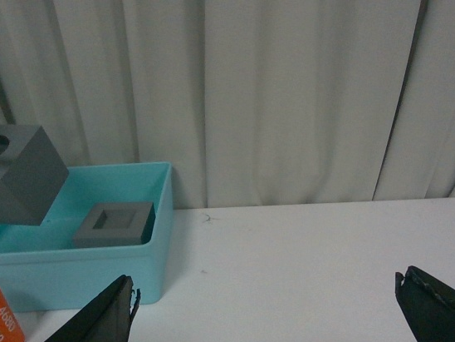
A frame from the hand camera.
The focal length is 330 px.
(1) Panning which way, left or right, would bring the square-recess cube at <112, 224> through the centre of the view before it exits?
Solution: left
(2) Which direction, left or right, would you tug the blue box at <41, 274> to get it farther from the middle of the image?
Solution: left
